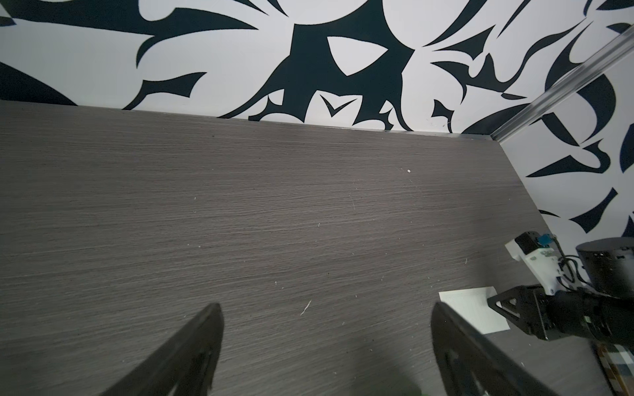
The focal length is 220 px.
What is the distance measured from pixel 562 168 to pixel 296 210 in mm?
743

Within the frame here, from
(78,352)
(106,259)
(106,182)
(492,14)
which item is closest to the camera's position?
(78,352)

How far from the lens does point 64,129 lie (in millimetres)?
337

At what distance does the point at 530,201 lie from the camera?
2.036 feet

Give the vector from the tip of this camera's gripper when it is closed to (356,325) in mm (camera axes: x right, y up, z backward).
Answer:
(51, -143, -243)

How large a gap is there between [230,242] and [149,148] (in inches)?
7.97

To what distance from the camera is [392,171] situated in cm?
50.9

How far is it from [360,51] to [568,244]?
74.0cm

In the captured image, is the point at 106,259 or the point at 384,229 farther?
the point at 384,229

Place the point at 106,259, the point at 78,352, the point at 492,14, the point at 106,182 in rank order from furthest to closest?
the point at 492,14
the point at 106,182
the point at 106,259
the point at 78,352

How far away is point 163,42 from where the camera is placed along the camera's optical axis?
31.1cm

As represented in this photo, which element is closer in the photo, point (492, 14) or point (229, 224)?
point (229, 224)

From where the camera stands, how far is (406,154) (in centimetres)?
55.1

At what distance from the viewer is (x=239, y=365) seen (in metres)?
0.276

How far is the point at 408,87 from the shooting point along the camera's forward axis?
1.618 feet

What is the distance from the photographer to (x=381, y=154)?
523 millimetres

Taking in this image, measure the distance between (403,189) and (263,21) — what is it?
15.39 inches

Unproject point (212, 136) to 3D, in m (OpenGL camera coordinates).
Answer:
(-0.205, 0.094, -0.410)

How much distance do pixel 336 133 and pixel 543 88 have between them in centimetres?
59.1

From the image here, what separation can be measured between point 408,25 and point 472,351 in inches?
17.62

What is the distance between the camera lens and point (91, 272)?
0.274 metres

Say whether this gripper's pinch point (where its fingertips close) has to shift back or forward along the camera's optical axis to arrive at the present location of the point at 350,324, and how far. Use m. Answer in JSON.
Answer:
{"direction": "forward", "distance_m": 0.241}

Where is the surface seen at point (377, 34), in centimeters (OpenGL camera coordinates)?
(9.3, 24.9, -37.8)

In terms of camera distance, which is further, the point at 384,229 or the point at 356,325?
the point at 384,229

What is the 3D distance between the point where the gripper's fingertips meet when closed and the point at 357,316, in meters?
0.288

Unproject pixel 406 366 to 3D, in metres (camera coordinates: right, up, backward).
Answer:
(0.126, -0.249, -0.334)

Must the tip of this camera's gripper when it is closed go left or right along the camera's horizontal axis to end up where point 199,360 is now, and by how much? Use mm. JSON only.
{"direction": "left", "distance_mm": 48}
